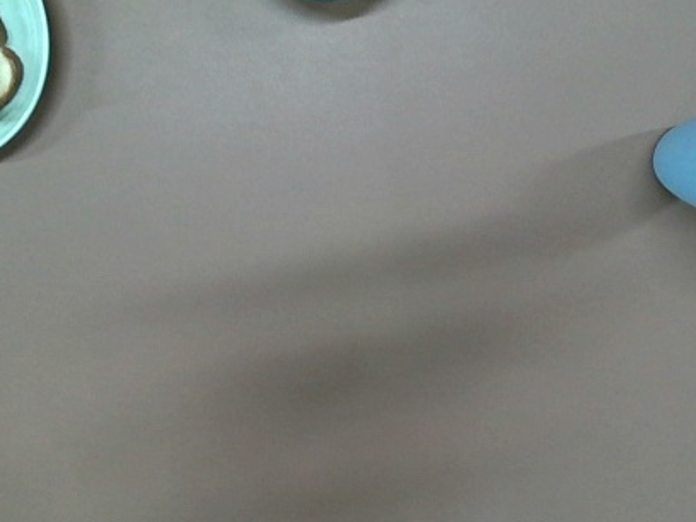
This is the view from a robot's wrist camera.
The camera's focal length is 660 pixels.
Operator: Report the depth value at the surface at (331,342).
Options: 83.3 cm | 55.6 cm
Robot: 55.6 cm
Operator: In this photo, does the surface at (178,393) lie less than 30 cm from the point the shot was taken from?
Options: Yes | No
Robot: No
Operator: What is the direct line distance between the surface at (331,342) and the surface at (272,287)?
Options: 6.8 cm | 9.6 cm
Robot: 6.8 cm
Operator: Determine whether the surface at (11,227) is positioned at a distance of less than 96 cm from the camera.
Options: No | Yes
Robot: Yes
